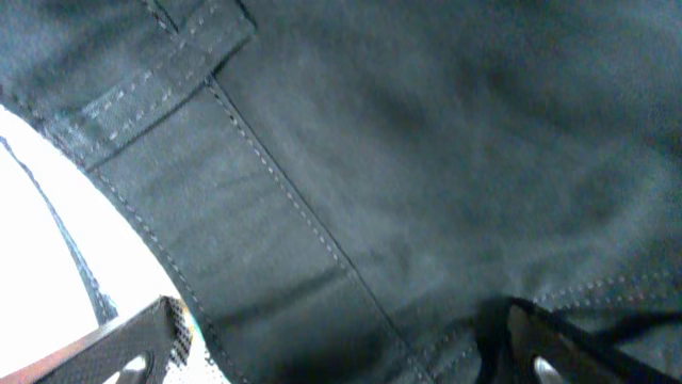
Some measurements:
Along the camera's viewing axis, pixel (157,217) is 9.4 centimetres out.
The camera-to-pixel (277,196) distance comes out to 9.8 centimetres.
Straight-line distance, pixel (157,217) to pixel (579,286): 12.7 centimetres.
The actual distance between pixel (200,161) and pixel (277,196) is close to 2.3 centimetres.
